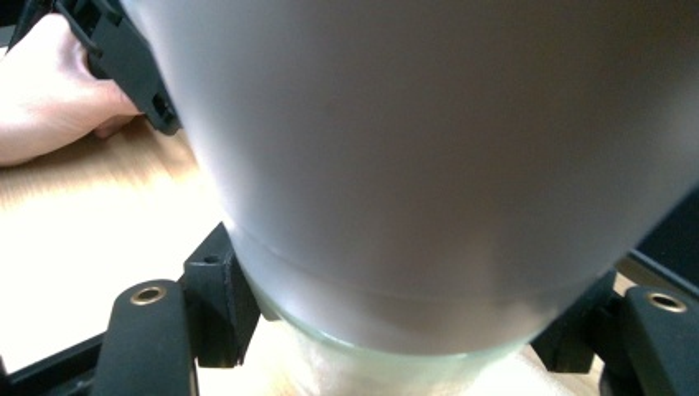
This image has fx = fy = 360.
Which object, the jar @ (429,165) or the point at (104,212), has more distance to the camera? point at (104,212)
